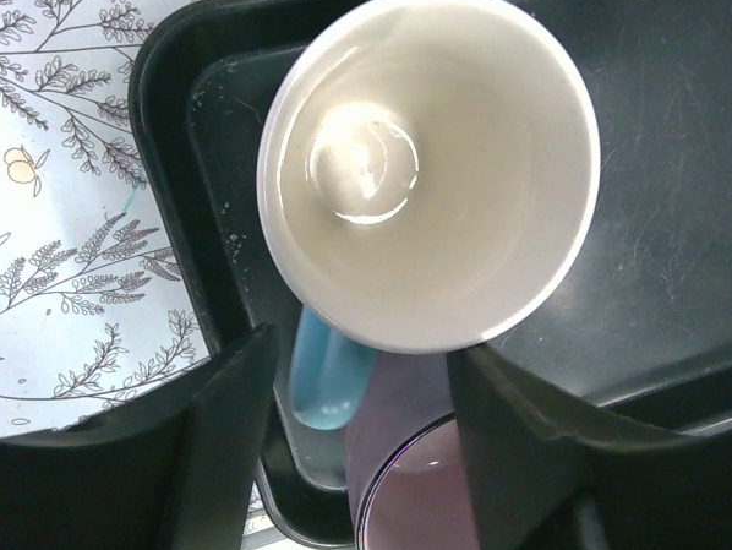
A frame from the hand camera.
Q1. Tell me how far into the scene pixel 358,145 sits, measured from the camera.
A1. roughly 17.0 centimeters

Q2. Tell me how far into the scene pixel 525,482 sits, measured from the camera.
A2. roughly 7.6 centimeters

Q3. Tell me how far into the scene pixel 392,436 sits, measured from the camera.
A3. roughly 14.8 centimeters

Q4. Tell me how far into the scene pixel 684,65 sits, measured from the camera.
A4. roughly 22.0 centimeters

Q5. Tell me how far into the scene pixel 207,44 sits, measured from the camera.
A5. roughly 17.5 centimeters

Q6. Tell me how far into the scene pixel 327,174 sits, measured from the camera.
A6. roughly 17.2 centimeters

